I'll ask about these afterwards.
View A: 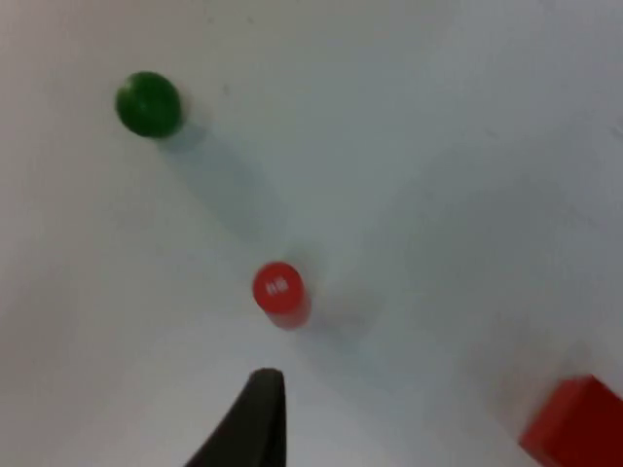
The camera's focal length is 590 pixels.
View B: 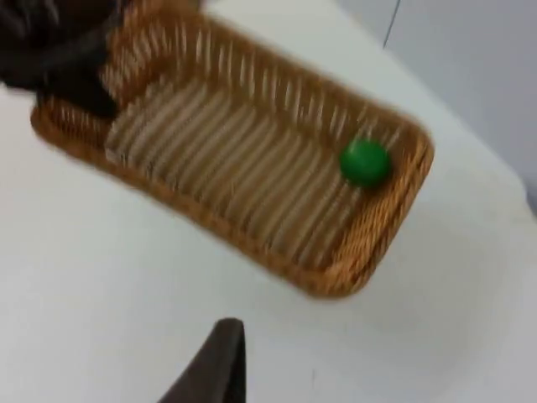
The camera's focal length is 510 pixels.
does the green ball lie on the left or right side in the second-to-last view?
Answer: left
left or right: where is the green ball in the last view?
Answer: right
